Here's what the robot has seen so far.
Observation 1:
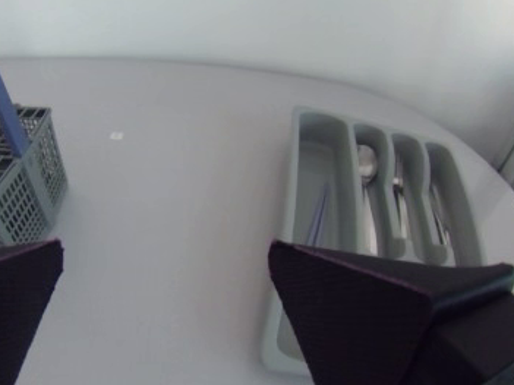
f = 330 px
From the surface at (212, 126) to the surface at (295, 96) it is twenty centimetres.
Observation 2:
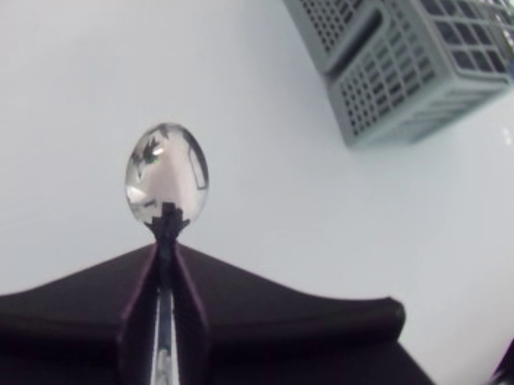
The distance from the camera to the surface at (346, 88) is twenty-two centimetres.
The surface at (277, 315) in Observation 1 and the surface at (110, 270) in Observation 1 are eighteen centimetres apart.
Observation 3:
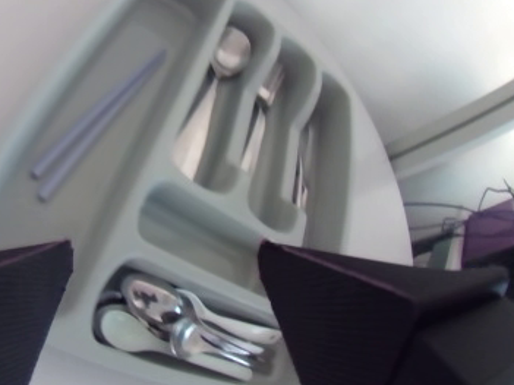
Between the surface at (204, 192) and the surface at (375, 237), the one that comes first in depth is the surface at (204, 192).
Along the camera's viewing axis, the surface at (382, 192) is fifty-one centimetres out.
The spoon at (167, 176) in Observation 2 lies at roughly ten centimetres from the camera.
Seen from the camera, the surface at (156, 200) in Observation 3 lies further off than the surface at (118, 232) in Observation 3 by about four centimetres.
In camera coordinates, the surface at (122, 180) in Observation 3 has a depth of twenty centimetres.
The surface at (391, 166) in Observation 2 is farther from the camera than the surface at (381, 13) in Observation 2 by nine centimetres.
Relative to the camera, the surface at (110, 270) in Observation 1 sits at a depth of thirty-two centimetres.
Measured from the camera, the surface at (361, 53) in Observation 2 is nineteen centimetres away.
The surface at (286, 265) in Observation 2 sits twenty-two centimetres from the camera.
